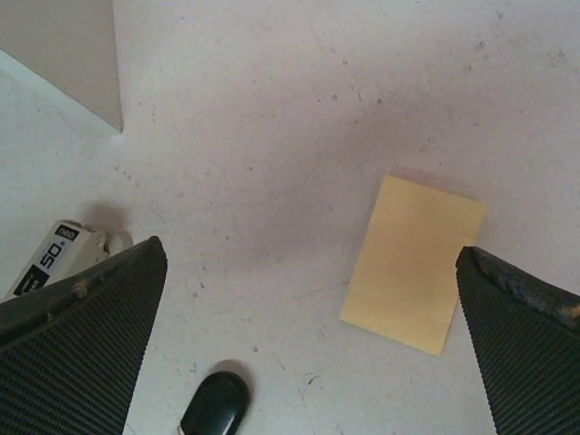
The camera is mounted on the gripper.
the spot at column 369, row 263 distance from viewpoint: 229 millimeters.
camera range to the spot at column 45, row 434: 90 millimeters.
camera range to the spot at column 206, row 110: 282 millimeters.
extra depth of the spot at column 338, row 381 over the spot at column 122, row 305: 107 millimeters.
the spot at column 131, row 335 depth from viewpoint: 127 millimeters.
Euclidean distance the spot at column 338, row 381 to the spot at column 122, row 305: 138 millimeters.
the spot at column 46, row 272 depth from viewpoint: 238 millimeters.
